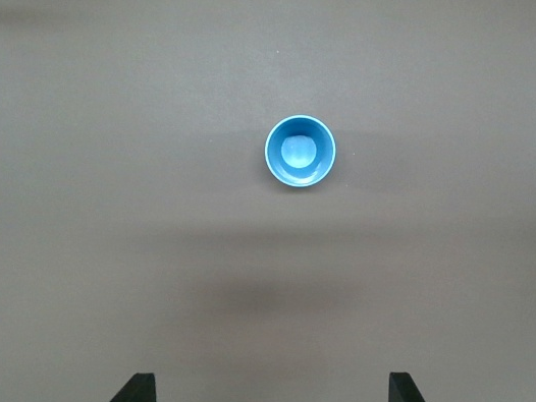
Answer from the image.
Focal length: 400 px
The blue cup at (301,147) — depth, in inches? Approx. 20.9 in
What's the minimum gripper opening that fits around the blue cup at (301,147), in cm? Approx. 8.8 cm
